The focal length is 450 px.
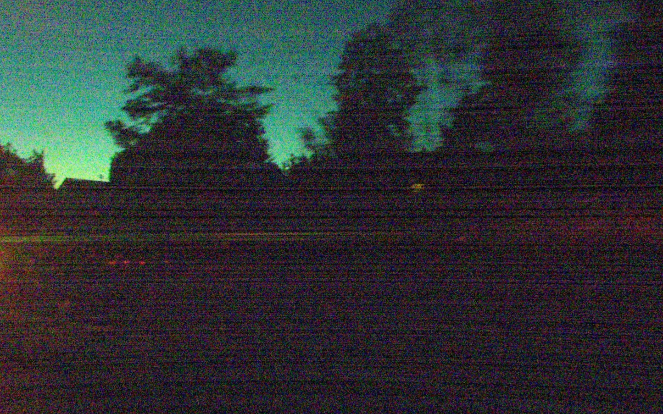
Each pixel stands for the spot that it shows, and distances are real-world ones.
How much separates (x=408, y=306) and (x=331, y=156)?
11.4 m

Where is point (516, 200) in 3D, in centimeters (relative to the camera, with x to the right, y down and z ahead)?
(642, -18, 1644)

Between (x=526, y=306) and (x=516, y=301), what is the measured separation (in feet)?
1.60

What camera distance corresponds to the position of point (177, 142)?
22565 millimetres

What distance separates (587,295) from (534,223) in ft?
17.4

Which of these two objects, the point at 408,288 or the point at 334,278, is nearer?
the point at 408,288

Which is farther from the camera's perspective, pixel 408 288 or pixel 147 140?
pixel 147 140

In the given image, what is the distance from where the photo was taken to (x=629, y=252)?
1465 centimetres

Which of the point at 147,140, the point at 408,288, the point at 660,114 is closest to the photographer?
the point at 408,288

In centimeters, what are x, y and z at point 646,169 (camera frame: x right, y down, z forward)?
(928, -103, 1438)

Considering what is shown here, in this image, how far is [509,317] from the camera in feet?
30.5

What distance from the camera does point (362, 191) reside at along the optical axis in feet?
63.2

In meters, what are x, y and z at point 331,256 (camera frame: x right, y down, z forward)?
(-0.02, 1.66, 15.82)

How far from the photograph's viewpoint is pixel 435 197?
18.0m

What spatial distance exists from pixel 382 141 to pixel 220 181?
9799mm

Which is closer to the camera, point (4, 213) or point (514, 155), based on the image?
point (514, 155)

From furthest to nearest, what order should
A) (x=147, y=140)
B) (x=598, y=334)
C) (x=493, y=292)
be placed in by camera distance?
1. (x=147, y=140)
2. (x=493, y=292)
3. (x=598, y=334)

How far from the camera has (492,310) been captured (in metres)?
10.5

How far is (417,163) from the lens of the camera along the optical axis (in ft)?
61.9

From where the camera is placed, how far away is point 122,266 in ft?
59.7

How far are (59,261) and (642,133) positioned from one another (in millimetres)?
24069

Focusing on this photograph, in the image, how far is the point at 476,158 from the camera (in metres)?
17.5

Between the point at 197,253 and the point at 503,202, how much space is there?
39.3ft
